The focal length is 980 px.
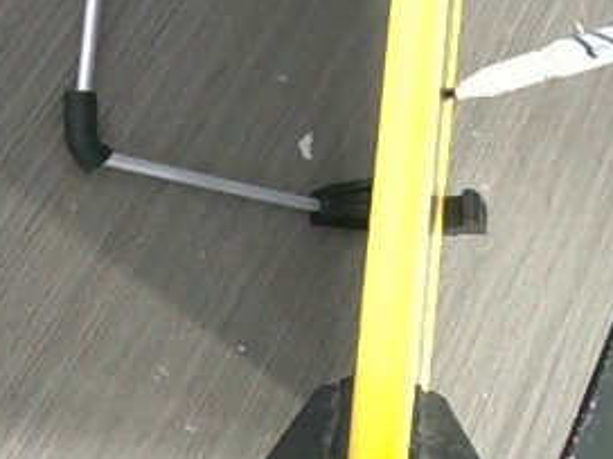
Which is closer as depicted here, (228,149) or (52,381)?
(52,381)

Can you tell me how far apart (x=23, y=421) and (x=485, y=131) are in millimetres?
239

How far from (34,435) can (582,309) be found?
271 millimetres

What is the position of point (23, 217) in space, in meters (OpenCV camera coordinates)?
(-0.088, -0.003, 0.316)

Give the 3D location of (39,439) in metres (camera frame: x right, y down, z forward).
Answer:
(-0.083, 0.067, 0.310)

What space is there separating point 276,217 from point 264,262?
0.71 inches

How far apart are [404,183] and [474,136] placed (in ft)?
1.087

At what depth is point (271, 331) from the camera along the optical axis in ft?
1.193

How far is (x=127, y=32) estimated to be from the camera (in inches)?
13.55

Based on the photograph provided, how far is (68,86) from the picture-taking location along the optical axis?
33.0cm

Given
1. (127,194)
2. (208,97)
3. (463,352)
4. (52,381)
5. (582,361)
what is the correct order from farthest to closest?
(582,361), (463,352), (208,97), (127,194), (52,381)

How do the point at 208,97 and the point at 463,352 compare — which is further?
the point at 463,352

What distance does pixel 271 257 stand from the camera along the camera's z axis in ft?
1.205

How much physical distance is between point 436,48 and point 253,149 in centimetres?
25.5

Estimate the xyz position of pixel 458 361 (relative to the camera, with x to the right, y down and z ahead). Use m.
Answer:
(0.066, 0.057, 0.416)

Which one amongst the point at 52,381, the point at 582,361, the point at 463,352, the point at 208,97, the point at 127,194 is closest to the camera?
the point at 52,381

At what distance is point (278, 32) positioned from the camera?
0.380m

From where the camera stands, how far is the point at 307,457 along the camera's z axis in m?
0.110

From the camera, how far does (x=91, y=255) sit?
0.327 metres

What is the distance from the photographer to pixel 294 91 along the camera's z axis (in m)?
0.381

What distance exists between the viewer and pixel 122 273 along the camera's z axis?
333 mm

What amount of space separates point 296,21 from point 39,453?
0.615ft

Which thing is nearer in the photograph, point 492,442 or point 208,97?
point 208,97
